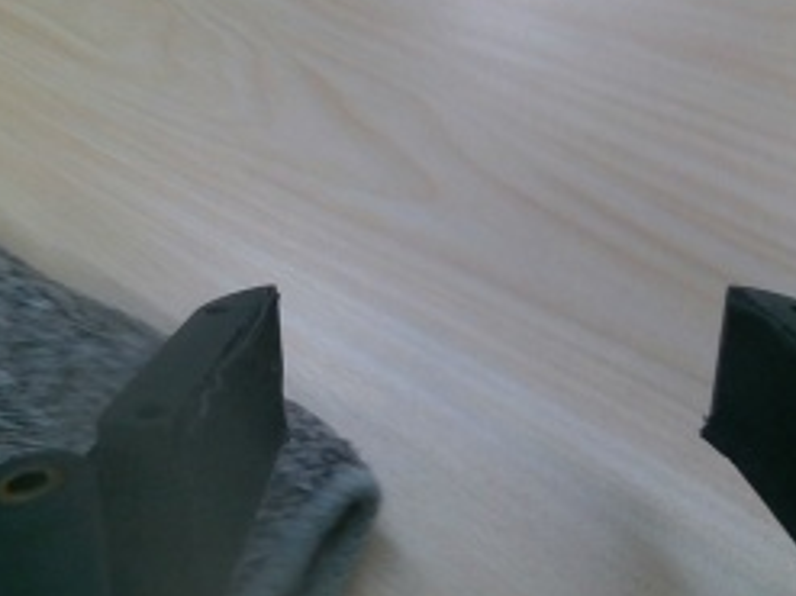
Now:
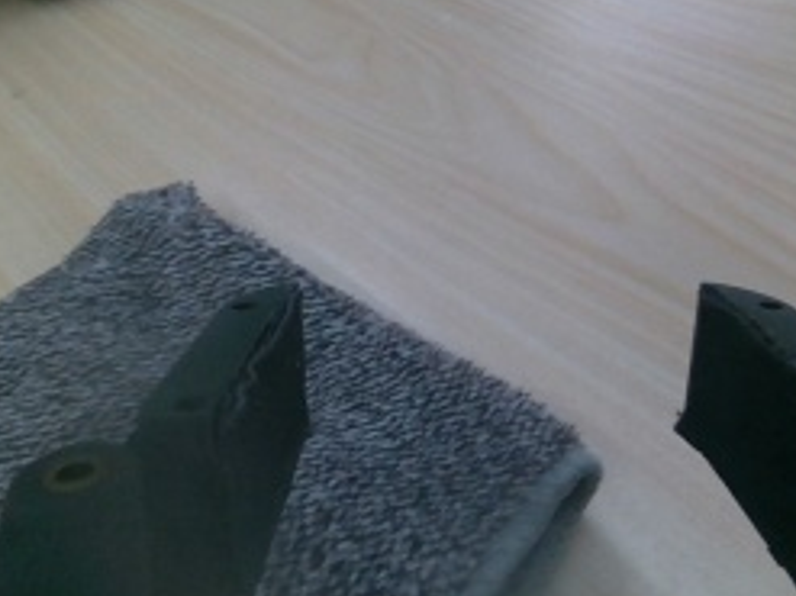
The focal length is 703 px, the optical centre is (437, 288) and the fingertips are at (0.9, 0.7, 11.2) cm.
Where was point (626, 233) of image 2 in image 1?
[436, 210]
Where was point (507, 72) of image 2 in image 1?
[319, 47]
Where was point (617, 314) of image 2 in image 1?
[427, 302]
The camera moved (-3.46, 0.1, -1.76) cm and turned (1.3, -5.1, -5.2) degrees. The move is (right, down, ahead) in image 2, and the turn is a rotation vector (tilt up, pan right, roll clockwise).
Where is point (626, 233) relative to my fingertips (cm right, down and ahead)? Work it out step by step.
Match in image 1: (436, 210)
Lens distortion: small
With the camera's turn undone = (436, 210) rotated by (-1.3, 5.1, 5.2) degrees = (505, 229)
Shift in x = 505 - 626 = -121 px
Pixels from centre = 505 - 437 = 68 px
Depth = (focal length × move right - pixels from centre × move ahead) / shift = (703 × (-3.46) - 68 × (-1.76)) / (-121) = (-2432.38 - (-119.68)) / (-121) = -2312.7 / (-121) = 19.1 cm
Right of the camera = (x - centre x) × depth / focal length = (626 - 437) × 19.1 / 703 = 5.1 cm
Down from the camera = (y - centre y) × depth / focal length = (233 - 288) × 19.1 / 703 = -1.5 cm
Offset = (right, down, depth) - fingertips = (5.1, -1.5, 19.1) - (0.9, 0.7, 11.2) = (4.2, -2.2, 7.9) cm
Would the fingertips close on that exact spot? no
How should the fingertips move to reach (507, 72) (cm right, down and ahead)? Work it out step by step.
Match in image 1: (319, 47)
Lens distortion: small
With the camera's turn undone = (319, 47) rotated by (-1.3, 5.1, 5.2) degrees = (404, 60)
Shift in x = 404 - 507 = -103 px
Pixels from centre = 404 - 437 = -33 px
Depth = (focal length × move right - pixels from centre × move ahead) / shift = (703 × (-3.46) - (-33) × (-1.76)) / (-103) = (-2432.38 - 58.08) / (-103) = -2490.46 / (-103) = 24.2 cm
Right of the camera = (x - centre x) × depth / focal length = (507 - 437) × 24.2 / 703 = 2.4 cm
Down from the camera = (y - centre y) × depth / focal length = (72 - 288) × 24.2 / 703 = -7.4 cm
Offset = (right, down, depth) - fingertips = (2.4, -7.4, 24.2) - (0.9, 0.7, 11.2) = (1.5, -8.1, 13.0) cm
Would the fingertips close on that exact spot? no
